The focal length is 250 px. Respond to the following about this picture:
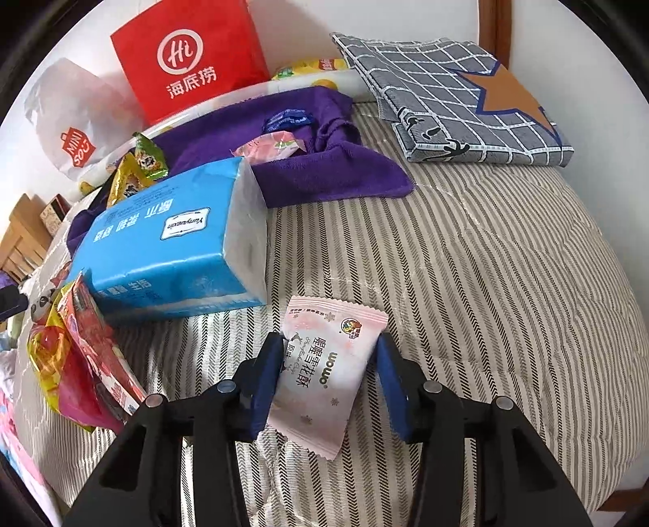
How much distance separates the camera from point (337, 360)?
0.108 metres

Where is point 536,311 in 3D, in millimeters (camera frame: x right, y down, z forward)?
(132, 23, 118)

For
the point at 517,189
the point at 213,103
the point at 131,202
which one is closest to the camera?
the point at 131,202

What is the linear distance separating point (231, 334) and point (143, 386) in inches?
3.06

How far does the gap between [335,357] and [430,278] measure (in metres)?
0.075

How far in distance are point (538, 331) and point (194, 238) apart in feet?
0.646

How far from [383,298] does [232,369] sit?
9.4 centimetres

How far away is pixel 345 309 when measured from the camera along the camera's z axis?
0.124 m

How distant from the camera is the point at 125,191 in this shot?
0.184 m

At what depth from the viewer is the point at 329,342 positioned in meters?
0.112

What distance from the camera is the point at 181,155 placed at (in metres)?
0.271

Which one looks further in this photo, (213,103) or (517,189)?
(213,103)

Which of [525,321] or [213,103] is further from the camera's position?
[213,103]

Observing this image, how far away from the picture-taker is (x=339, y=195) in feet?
0.594

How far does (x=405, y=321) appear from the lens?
0.424ft

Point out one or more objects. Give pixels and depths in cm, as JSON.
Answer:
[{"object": "folded grey checked cloth", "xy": [454, 106], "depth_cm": 20.6}, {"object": "pale pink snack packet", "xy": [329, 369], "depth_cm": 10.6}, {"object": "blue tissue pack", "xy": [170, 243], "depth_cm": 10.0}]

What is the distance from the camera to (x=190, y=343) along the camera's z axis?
0.135m

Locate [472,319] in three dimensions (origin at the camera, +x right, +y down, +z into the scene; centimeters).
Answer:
(8.1, 2.5, 12.4)
